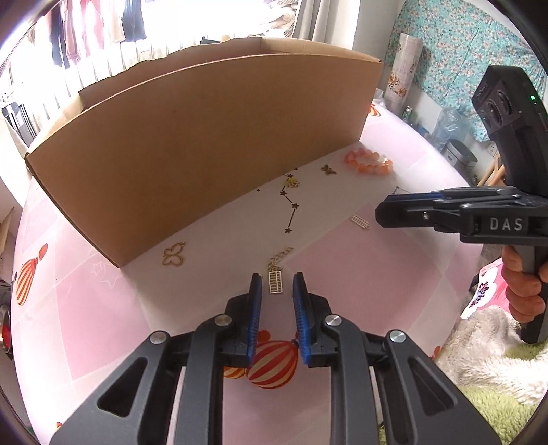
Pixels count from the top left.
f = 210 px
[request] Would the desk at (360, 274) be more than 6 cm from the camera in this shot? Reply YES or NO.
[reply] YES
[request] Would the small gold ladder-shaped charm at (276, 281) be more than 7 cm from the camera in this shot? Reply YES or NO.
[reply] YES
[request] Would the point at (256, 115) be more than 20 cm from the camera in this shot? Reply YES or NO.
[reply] NO
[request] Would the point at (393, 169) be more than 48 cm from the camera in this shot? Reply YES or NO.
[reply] NO
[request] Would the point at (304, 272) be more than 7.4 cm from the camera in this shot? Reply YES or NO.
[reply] YES
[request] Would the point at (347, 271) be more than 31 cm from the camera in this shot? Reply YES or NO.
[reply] NO
